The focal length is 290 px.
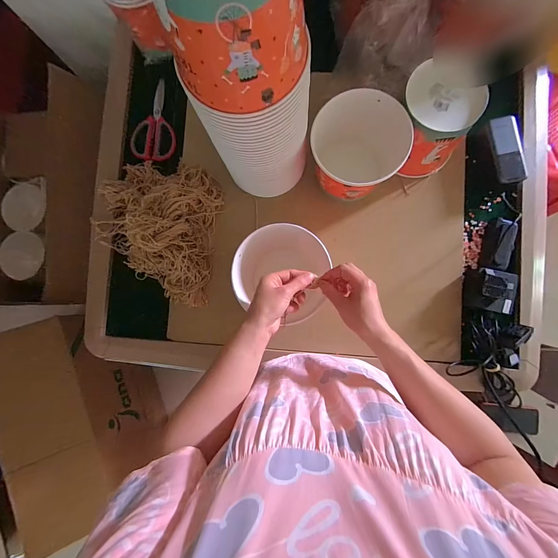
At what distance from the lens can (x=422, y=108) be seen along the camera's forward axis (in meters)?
0.475

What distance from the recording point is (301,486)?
0.241m

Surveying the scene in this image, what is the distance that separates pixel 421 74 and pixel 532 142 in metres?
0.315

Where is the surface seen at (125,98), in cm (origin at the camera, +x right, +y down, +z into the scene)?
(-34.3, -40.4, 64.3)

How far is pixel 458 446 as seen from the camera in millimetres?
339

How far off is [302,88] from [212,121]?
5.29 inches

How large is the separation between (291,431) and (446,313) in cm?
43.3

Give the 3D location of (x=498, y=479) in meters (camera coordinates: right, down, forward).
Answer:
(0.238, 0.218, 0.312)

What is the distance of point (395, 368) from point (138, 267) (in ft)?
1.715

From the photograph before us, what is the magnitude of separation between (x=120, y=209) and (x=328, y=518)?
25.29 inches

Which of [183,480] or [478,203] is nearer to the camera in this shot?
[183,480]

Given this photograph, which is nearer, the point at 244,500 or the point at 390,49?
the point at 244,500

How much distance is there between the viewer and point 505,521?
226 mm

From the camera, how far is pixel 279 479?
0.806 feet

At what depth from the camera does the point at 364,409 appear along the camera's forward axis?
0.341 m

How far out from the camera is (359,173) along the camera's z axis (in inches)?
23.57

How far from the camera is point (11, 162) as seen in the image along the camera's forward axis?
97.2 centimetres

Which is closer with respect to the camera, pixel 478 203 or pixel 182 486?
pixel 182 486

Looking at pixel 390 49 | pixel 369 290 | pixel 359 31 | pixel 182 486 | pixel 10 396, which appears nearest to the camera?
pixel 182 486

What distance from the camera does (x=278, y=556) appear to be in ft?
0.633

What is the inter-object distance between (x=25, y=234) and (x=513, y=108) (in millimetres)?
1469

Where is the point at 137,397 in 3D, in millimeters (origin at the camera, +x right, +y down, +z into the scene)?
(-554, 463, 1130)

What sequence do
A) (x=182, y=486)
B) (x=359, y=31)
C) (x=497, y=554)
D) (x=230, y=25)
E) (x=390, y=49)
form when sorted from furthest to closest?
1. (x=390, y=49)
2. (x=359, y=31)
3. (x=182, y=486)
4. (x=230, y=25)
5. (x=497, y=554)
